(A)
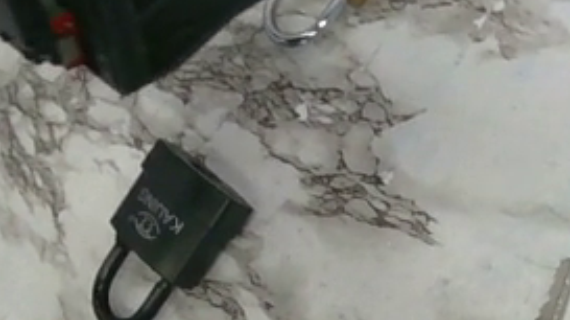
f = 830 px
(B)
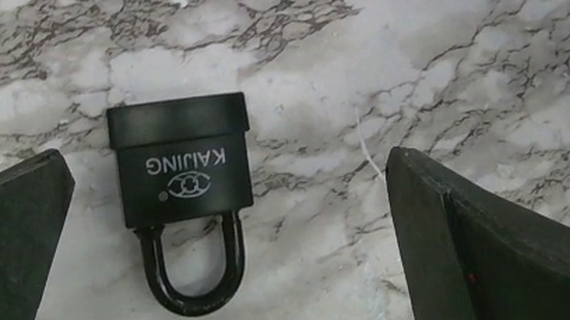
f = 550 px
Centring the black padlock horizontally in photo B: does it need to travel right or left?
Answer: right
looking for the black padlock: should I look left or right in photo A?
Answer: left
